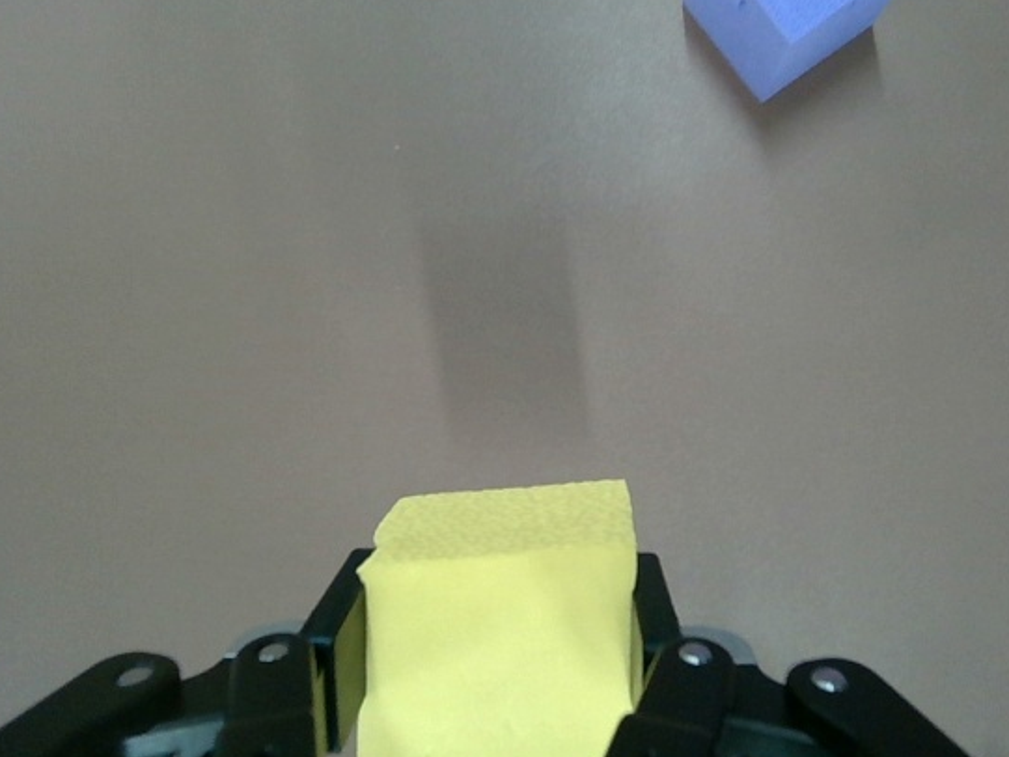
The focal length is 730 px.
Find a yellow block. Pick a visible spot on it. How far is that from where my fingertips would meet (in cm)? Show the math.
Where the fingertips would meet: pixel (503, 614), depth: about 16.4 cm
Yellow block: pixel (498, 590), depth: about 13.4 cm
Ahead = object depth - fingertip depth = 13.4 - 16.4 = -3.0 cm
Right of the fingertips: about 0.1 cm
Down from the fingertips: about -1.6 cm
Total distance = sqrt(ahead^2 + right^2 + down^2) = sqrt((-3.0)^2 + 0.1^2 + (-1.6)^2) = 3.4 cm
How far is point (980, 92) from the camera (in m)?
0.312
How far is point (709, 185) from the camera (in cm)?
32.3
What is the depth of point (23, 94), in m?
0.363
